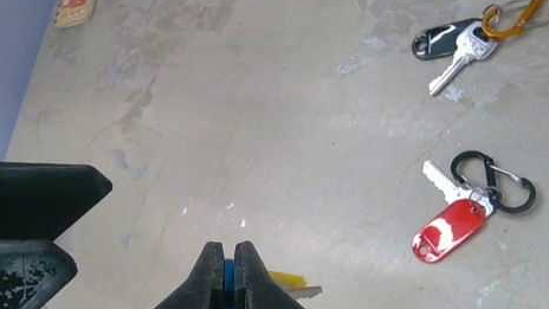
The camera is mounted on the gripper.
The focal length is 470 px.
[request] In which direction, right or left, would the orange carabiner seen at (531, 1) travel across the frame if it were taken away from the middle?
[reply] right
[request] Is the orange carabiner seen at (531, 1) more or less of a hazard to an arm working on the left side of the view than to one on the right?
[reply] less
